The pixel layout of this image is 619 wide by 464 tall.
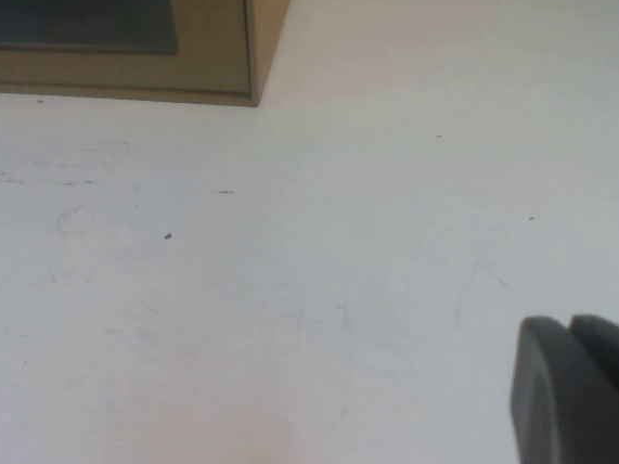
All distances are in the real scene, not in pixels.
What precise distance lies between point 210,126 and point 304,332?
0.613 feet

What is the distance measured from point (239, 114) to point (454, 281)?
19.7 cm

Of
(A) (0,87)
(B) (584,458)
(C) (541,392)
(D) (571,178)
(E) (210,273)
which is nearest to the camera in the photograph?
(B) (584,458)

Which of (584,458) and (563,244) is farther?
(563,244)

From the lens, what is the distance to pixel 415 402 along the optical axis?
10.48 inches

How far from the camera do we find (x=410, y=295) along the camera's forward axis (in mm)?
311

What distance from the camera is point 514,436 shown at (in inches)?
10.04

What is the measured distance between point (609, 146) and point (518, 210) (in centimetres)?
9.4

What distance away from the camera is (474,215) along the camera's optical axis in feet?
1.170

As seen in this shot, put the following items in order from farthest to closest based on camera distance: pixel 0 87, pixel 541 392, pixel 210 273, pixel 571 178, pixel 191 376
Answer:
pixel 0 87
pixel 571 178
pixel 210 273
pixel 191 376
pixel 541 392

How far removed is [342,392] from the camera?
270mm

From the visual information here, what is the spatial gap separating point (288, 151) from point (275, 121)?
3.5cm

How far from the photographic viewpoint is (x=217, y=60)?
428mm

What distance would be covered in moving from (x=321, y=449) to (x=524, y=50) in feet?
1.233

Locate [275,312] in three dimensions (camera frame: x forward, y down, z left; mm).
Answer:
(304, 38, 16)

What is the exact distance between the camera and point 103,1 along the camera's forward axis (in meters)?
0.408

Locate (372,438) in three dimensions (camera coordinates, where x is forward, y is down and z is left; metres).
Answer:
(0.254, 0.080, -0.024)

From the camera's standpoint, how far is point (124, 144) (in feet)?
1.353

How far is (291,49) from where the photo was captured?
0.513 meters

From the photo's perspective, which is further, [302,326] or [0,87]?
[0,87]

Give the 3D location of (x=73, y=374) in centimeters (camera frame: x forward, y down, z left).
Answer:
(27.8, 6.0, 10.0)

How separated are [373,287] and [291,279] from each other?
4.0cm

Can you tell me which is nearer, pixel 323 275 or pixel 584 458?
pixel 584 458
